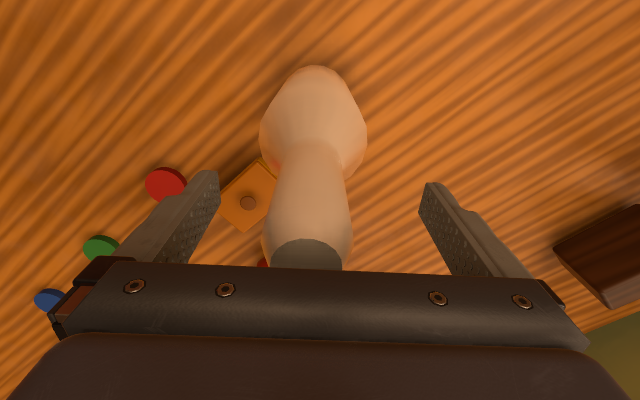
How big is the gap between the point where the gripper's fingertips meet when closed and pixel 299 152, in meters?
0.03

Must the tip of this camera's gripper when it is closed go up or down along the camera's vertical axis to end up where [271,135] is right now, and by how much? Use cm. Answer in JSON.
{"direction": "up", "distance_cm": 4.3}

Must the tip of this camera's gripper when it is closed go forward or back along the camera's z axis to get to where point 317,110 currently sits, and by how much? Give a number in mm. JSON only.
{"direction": "forward", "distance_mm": 44}

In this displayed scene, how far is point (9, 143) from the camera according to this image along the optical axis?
406 mm

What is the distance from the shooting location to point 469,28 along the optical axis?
340 millimetres

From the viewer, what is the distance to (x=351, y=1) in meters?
0.33

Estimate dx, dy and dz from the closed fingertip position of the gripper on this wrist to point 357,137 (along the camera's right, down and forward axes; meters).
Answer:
(0.027, -0.043, 0.060)

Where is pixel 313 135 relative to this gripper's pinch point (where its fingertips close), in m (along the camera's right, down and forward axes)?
(-0.005, -0.038, 0.030)

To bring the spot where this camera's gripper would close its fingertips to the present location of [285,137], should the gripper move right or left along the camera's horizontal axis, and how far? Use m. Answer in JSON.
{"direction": "left", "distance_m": 0.025}

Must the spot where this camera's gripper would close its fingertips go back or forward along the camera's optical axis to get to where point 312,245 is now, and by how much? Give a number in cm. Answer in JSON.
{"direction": "back", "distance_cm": 5.5}

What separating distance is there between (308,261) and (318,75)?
213 millimetres

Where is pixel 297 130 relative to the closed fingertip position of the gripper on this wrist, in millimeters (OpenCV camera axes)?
(-16, -42, 35)

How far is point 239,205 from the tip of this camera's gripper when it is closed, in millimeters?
272

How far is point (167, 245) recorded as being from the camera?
10.4 cm

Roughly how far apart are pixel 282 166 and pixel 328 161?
2.8 cm

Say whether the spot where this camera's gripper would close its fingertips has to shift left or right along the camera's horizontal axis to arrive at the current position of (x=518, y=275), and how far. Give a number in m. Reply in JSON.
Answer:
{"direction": "right", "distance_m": 0.065}

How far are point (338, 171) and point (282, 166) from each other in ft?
0.11

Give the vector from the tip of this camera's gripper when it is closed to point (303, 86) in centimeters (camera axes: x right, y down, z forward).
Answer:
(-1.3, -8.1, 5.8)

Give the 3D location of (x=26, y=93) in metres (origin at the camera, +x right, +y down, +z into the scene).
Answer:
(-0.370, -0.134, 0.374)

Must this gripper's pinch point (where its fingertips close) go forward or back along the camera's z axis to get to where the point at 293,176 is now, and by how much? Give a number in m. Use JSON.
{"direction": "back", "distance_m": 0.021}
